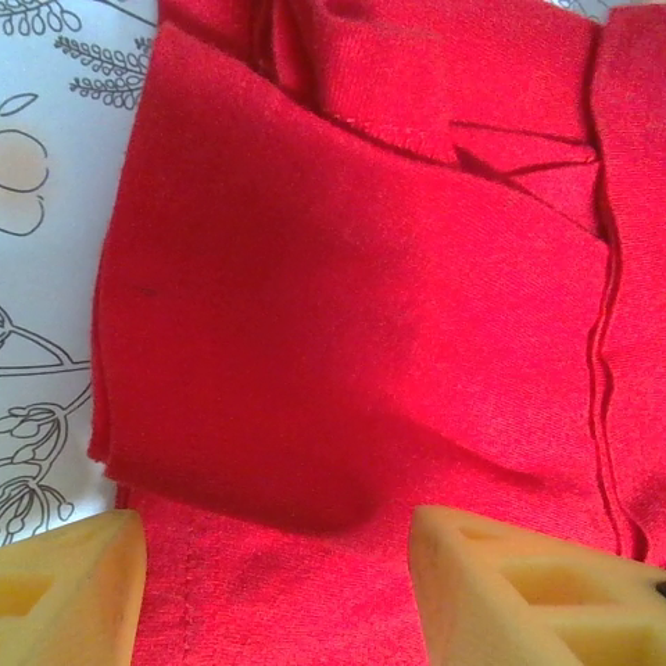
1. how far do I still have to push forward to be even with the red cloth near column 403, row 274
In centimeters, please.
3.3 cm
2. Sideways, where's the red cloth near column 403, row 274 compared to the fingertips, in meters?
0.025 m right
